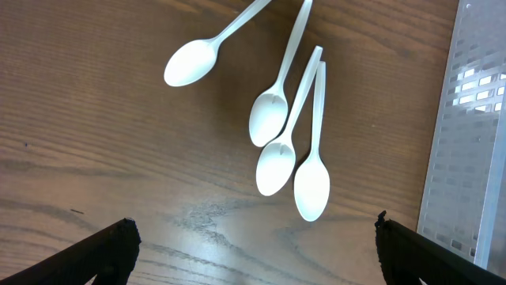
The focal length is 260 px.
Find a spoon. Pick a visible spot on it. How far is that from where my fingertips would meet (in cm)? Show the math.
Where the fingertips would meet: at (252, 234), depth ≈ 9.5 cm
Spoon: at (277, 161), depth ≈ 27.1 cm
Forward = object depth − fingertip depth = 27.1 − 9.5 = 17.6 cm
Right of the fingertips ≈ 2.4 cm
Down from the fingertips ≈ -1.5 cm
Total distance = √(forward² + right² + down²) = √(17.6² + 2.4² + (-1.5)²) = 17.8 cm
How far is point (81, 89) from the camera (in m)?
0.268
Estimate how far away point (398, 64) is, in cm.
28.5
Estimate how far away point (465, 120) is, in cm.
24.6
